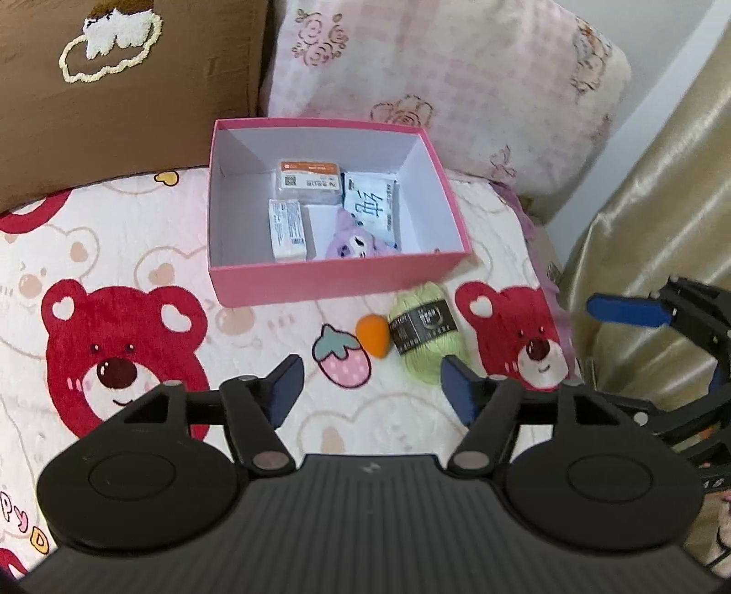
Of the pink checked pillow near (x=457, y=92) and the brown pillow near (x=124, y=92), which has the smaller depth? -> The brown pillow, I think.
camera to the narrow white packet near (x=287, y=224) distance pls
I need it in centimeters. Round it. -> Roughly 43 cm.
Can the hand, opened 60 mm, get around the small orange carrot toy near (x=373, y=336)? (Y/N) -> Y
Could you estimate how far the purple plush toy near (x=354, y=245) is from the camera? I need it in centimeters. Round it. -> The camera is 43 cm from the purple plush toy near (x=354, y=245).
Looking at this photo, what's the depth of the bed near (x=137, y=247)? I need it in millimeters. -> 379 mm from the camera.
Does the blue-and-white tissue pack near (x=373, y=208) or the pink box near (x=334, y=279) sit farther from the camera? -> the blue-and-white tissue pack
